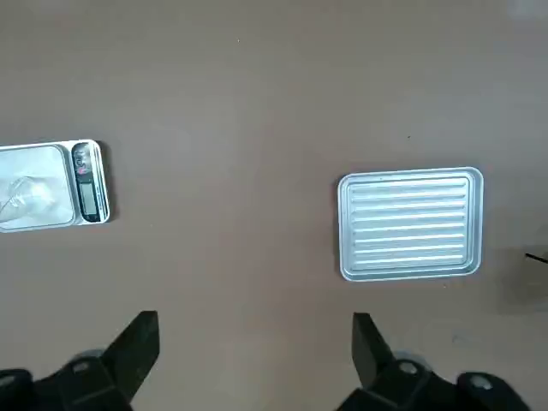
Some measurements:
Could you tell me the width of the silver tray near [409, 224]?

25.6 cm

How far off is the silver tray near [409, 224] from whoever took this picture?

60.2 cm

